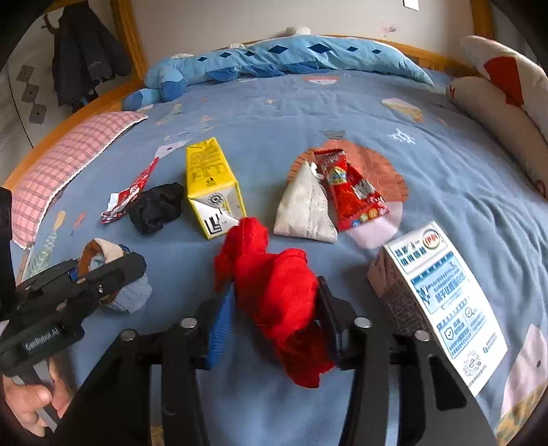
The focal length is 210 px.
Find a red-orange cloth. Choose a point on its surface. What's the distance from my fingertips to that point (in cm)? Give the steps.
Where the fingertips would meet: at (274, 288), depth ≈ 12.9 cm
Red-orange cloth: at (276, 287), depth ≈ 9.3 cm
Ahead = object depth − fingertip depth = 9.3 − 12.9 = -3.6 cm
Right of the fingertips ≈ 0.1 cm
Down from the fingertips ≈ -1.1 cm
Distance = √(ahead² + right² + down²) = √((-3.6)² + 0.1² + (-1.1)²) = 3.8 cm
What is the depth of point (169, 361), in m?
0.05
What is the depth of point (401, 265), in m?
0.10
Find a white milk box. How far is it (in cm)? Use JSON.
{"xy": [427, 288], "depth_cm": 8.5}
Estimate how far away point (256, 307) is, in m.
0.10
